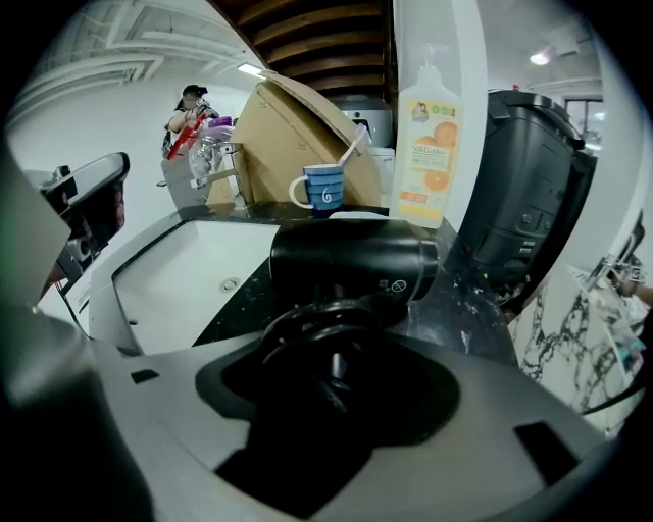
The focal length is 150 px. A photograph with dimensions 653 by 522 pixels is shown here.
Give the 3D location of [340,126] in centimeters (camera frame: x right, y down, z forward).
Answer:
(2.5, -25.4, 24.5)

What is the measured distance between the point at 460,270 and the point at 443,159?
157 mm

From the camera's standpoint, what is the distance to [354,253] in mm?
111

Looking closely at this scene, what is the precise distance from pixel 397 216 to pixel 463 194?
393mm

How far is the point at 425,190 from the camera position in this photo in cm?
20.3

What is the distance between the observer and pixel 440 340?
4.16 inches

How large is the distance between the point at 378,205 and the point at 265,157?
1.035 feet

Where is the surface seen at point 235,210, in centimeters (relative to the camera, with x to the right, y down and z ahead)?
(-25.6, -13.0, 38.0)

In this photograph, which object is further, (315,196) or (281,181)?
(281,181)

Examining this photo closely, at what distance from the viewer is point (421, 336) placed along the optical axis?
0.112 metres

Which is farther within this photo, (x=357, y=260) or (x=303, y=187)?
(x=303, y=187)

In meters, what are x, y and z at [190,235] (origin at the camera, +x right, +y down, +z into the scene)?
(-0.438, -0.072, 0.392)

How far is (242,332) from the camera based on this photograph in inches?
4.58

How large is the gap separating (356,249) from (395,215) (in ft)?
0.602

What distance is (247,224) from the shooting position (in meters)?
0.340

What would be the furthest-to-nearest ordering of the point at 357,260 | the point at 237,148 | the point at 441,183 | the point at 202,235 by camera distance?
the point at 202,235, the point at 237,148, the point at 441,183, the point at 357,260

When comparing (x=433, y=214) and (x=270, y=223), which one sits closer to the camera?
(x=433, y=214)

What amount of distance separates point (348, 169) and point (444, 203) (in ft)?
0.676

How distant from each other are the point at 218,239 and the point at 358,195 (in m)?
0.403

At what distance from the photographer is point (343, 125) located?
0.263 m

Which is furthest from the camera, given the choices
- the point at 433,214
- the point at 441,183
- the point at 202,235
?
the point at 202,235

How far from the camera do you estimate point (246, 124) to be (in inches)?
10.29

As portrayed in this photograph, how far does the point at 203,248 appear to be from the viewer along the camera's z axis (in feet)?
1.312
